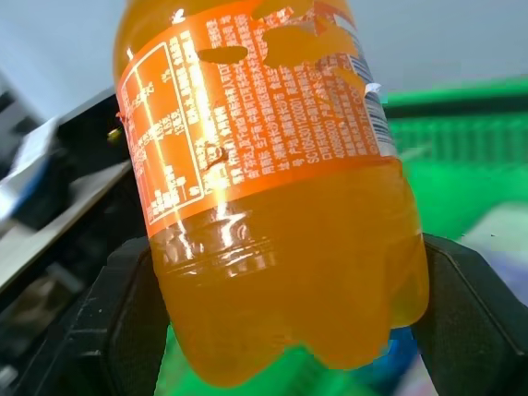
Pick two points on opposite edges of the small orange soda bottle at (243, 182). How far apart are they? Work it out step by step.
Physical size ≈ 5.1 cm
Edge pixels: (142, 205), (380, 153)
Size in the image = sqrt((380 - 142)^2 + (205 - 153)^2) = 244 px
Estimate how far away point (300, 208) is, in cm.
6.7
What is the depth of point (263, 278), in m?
0.07
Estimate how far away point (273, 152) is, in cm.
6.7
